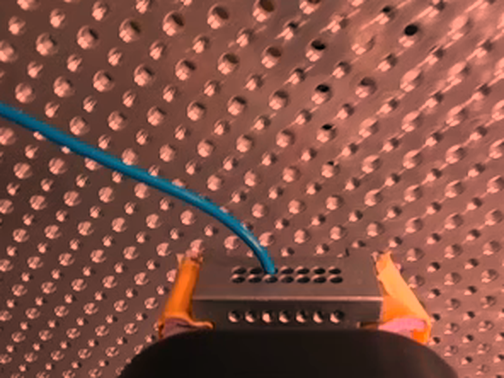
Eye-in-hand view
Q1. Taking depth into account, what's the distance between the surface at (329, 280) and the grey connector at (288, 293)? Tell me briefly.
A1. That's roughly 0.4 inches.

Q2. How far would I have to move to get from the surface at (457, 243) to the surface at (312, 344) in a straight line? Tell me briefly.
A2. That's roughly 8.5 inches.

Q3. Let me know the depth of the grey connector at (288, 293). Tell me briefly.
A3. Roughly 4.3 inches.

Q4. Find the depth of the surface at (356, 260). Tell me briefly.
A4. Around 4.7 inches.

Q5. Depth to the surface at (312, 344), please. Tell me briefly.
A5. 3.2 inches from the camera.

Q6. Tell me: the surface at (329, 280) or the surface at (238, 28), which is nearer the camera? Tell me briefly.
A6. the surface at (329, 280)

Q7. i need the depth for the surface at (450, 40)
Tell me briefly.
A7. 8.6 inches from the camera.

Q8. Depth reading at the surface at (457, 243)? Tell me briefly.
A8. Depth: 10.8 inches.

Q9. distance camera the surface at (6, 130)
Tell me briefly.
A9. The surface at (6, 130) sits about 10.6 inches away.

